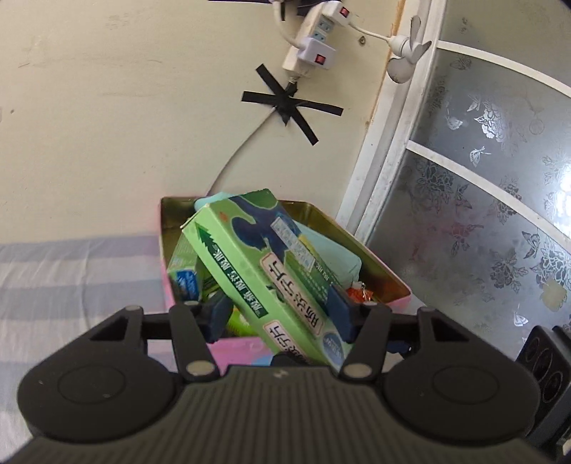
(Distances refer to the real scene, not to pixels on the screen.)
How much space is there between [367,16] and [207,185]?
50.3 centimetres

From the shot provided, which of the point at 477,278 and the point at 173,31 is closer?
the point at 173,31

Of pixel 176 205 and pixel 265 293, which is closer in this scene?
pixel 265 293

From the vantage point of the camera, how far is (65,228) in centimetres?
34.3

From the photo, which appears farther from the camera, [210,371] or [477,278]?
[477,278]

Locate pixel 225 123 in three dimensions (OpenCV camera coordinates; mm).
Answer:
(-89, -178, 417)

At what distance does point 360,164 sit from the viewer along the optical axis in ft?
2.067

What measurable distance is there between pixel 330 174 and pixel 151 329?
1.908 ft

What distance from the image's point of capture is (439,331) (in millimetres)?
79

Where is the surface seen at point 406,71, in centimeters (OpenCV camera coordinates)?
(22.2, -27.3, 36.2)

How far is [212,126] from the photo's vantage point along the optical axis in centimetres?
40.9

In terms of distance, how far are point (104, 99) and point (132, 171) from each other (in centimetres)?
12.8

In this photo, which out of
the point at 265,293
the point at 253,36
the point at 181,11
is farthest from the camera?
the point at 253,36

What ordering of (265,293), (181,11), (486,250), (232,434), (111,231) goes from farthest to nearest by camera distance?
(486,250) > (111,231) > (181,11) > (265,293) > (232,434)

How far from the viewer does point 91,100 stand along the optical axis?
0.912 ft

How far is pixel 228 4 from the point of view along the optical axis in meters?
0.297

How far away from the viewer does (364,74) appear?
0.505 m

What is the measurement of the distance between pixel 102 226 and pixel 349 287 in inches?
16.26

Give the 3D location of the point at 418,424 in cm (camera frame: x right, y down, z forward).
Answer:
(2.9, 4.0, 3.8)

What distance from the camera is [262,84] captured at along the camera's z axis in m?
0.410

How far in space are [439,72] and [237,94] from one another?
473mm

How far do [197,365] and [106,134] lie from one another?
1.281 ft

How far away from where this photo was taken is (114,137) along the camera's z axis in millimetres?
328
